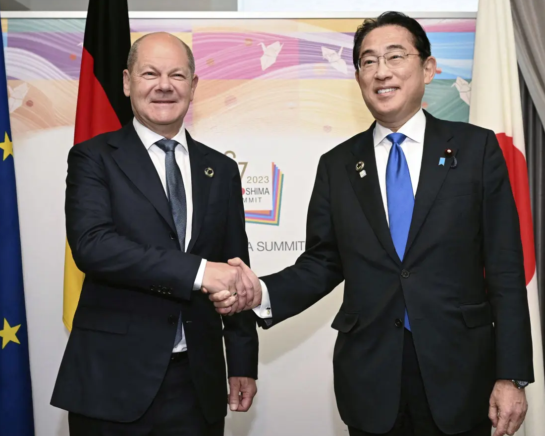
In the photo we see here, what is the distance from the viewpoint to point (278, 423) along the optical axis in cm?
317

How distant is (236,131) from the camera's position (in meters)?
3.23

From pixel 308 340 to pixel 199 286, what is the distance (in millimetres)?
1539

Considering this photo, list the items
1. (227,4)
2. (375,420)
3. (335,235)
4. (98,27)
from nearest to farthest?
(375,420)
(335,235)
(98,27)
(227,4)

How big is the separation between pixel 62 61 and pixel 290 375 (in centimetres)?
215

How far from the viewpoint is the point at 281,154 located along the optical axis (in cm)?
322

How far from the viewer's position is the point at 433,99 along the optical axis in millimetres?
3218

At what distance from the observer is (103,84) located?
2866mm

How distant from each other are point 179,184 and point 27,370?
1400 millimetres

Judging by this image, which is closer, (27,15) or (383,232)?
(383,232)

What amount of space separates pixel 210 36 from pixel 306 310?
1.62 metres

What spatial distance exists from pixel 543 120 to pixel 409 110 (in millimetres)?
1625

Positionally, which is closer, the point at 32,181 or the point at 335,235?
the point at 335,235

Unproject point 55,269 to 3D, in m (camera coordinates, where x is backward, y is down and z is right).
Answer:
(-3.19, 0.28, -1.20)

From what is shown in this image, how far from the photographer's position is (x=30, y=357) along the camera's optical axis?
3.16 metres

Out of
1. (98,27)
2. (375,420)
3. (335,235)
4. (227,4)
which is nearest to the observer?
(375,420)

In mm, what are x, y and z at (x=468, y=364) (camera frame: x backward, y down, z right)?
(-1693, 435, 584)

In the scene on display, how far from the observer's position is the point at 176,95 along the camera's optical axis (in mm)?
1986

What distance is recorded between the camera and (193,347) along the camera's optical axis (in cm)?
182

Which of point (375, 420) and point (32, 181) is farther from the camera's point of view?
point (32, 181)

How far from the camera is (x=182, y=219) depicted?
189 cm

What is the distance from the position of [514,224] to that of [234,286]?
90 cm

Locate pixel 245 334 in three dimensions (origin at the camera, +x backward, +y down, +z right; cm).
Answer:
(-204, 41, -9)
